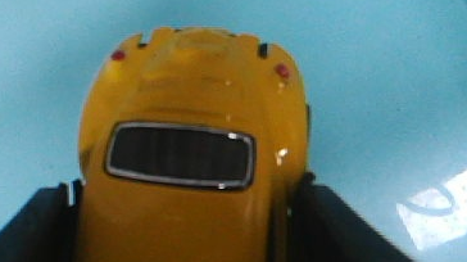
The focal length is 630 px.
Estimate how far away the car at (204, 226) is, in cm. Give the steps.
True size ≈ 3.8 cm
Edges: (79, 220), (285, 231)
Size in pixels = √((285 - 79)² + (231 - 220)²) = 206 px
Depth = focal length · true size / size in pixels = 630 · 3.8 / 206 = 11.6 cm
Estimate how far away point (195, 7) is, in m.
0.250
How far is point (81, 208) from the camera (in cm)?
11.2
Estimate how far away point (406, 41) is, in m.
0.233
